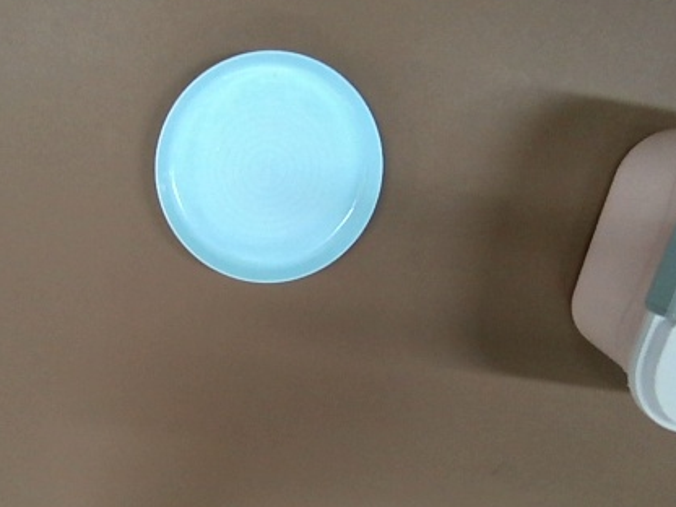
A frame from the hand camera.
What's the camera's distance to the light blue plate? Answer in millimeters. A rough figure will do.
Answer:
523
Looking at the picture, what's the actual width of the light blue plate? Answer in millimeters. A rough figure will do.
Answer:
186
